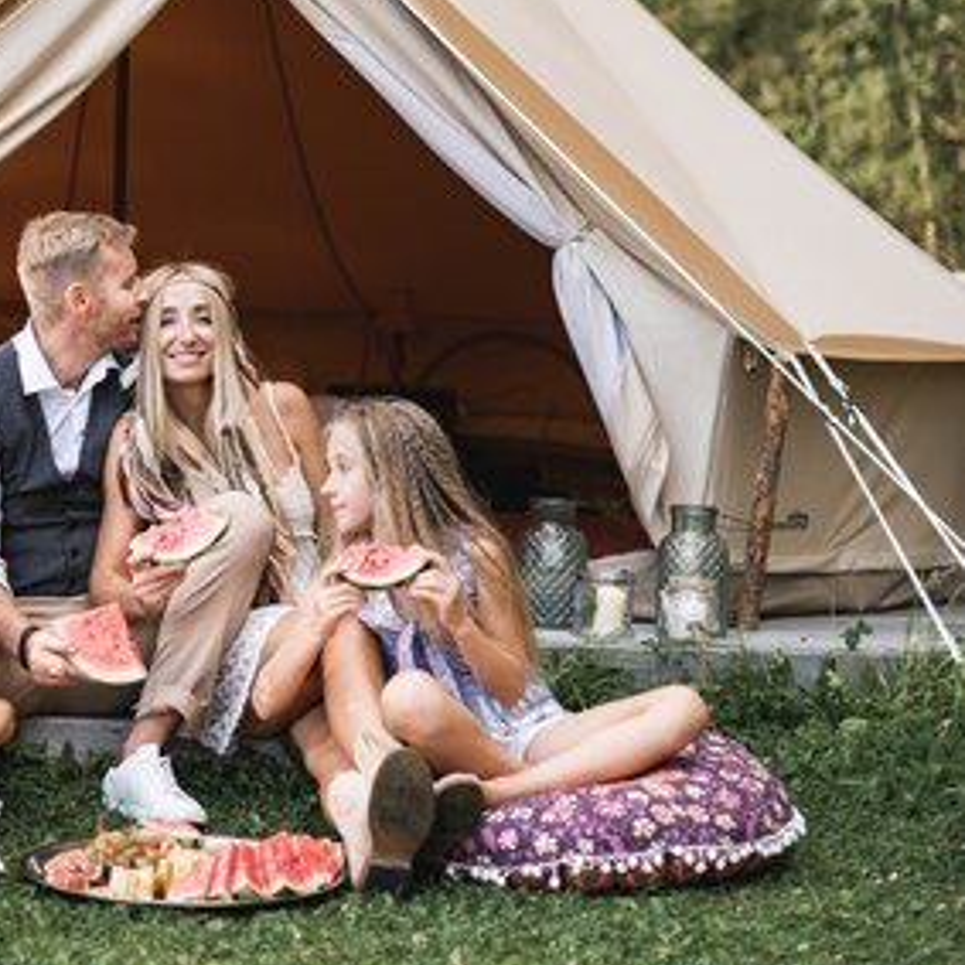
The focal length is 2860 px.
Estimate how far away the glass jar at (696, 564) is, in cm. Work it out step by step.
Endpoints: (695, 504), (689, 640)
Real size ≈ 30.0 cm
Size in pixels = √((695 − 689)² + (640 − 504)²) = 136 px
Distance from the camera = focal length × real size ÷ size in pixels = 2860 × 30.0 ÷ 136 = 630.9 cm
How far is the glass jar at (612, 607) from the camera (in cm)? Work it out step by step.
Endpoints: (612, 568), (608, 640)
Real size ≈ 15.8 cm
Size in pixels = √((612 − 608)² + (640 − 568)²) = 72 px
Distance from the camera = focal length × real size ÷ size in pixels = 2860 × 15.8 ÷ 72 = 627.6 cm
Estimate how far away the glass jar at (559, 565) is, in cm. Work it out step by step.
Endpoints: (551, 497), (558, 631)
Real size ≈ 30.1 cm
Size in pixels = √((558 − 551)² + (631 − 497)²) = 134 px
Distance from the camera = focal length × real size ÷ size in pixels = 2860 × 30.1 ÷ 134 = 642.4 cm
